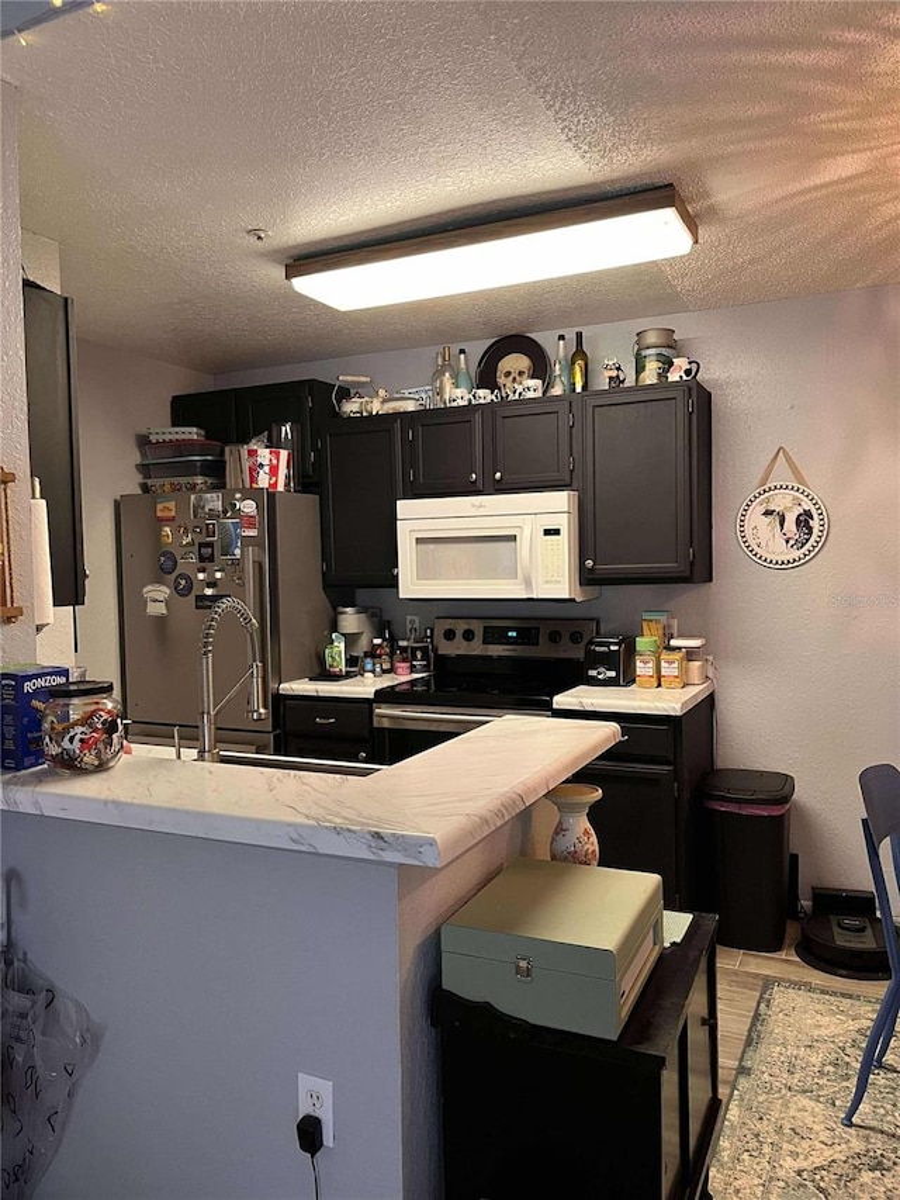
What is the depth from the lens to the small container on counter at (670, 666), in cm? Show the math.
Edge pixels: (672, 648), (672, 689)
Physical size across the line of sight: about 16.7 cm
Size in pixels = 689 - 648 = 41 px
Focal length: about 920 px
Distance = focal length * physical size / size in pixels = 920 * 16.7 / 41 = 374.7 cm
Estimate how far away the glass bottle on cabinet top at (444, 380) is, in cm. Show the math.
Edge pixels: (443, 345), (443, 407)
Physical size across the line of sight: about 28.0 cm
Size in pixels = 407 - 345 = 62 px
Distance = focal length * physical size / size in pixels = 920 * 28.0 / 62 = 415.5 cm
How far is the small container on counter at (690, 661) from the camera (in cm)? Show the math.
Edge pixels: (688, 636), (688, 685)
Physical size across the line of sight: about 20.1 cm
Size in pixels = 685 - 636 = 49 px
Distance = focal length * physical size / size in pixels = 920 * 20.1 / 49 = 377.4 cm
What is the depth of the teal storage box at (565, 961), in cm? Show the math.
Edge pixels: (439, 944), (664, 944)
Physical size across the line of sight: about 35.9 cm
Size in pixels = 664 - 439 = 225 px
Distance = focal length * physical size / size in pixels = 920 * 35.9 / 225 = 146.8 cm
